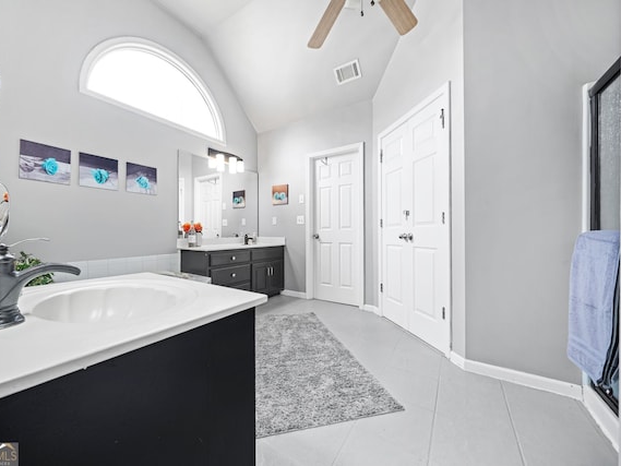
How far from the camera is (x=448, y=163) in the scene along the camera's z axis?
2071 millimetres

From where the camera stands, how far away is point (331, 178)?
3.64 metres

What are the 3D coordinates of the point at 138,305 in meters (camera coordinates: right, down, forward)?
(-0.62, 0.26, 0.94)

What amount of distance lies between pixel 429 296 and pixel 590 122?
4.87 feet

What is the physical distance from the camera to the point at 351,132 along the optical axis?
341cm

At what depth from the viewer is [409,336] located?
2523 millimetres

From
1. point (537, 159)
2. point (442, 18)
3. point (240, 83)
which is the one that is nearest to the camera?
point (537, 159)

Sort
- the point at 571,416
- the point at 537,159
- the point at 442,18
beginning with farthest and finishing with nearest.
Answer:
1. the point at 442,18
2. the point at 537,159
3. the point at 571,416

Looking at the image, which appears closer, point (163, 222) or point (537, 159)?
point (537, 159)

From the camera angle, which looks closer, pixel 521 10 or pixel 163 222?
pixel 521 10

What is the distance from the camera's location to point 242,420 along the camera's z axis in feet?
2.55

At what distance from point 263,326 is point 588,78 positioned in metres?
2.93

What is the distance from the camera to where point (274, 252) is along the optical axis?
3.79 m

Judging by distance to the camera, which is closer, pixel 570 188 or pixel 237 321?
pixel 237 321

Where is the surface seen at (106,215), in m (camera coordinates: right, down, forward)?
(-1.80, -0.15, 2.29)

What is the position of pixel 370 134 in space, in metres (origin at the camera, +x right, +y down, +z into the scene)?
(0.71, -1.18, 3.30)

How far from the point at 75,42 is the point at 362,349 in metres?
3.41

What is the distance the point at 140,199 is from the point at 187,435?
8.16 ft

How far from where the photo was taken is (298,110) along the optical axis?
12.1 feet

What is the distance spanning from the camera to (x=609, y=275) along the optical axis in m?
1.12

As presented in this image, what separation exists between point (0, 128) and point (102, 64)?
1012mm

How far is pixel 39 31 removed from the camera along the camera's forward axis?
190 cm

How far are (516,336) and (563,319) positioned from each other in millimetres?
261
